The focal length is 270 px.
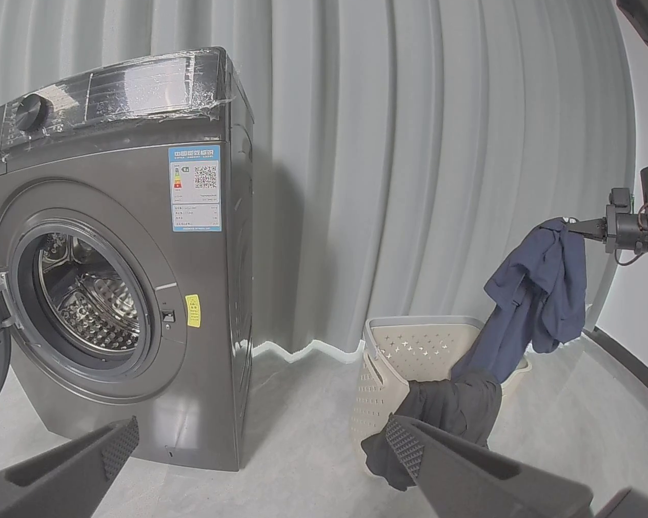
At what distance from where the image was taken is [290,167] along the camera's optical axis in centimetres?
84.0

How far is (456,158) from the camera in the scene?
93.3 cm

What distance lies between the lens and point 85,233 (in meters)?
0.294

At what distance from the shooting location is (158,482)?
0.424m

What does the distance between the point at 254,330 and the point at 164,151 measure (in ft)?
2.588

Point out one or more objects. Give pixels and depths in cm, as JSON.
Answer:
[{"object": "drum", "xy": [88, 299], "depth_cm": 55.4}]

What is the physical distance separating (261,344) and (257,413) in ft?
1.061

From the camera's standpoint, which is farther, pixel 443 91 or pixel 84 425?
pixel 443 91

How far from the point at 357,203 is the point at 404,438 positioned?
878mm

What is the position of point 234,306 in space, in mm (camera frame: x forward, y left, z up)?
(408, 143, -77)

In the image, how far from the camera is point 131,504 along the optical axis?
1.127 ft

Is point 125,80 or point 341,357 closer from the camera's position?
point 125,80

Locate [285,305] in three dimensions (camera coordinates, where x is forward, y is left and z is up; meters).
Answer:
(0.975, 0.140, -0.173)

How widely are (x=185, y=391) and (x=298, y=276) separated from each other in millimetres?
573

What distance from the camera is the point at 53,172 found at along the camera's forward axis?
0.251 metres

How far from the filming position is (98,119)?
0.243m

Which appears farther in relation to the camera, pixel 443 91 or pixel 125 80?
pixel 443 91

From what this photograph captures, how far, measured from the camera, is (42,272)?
36.2 cm
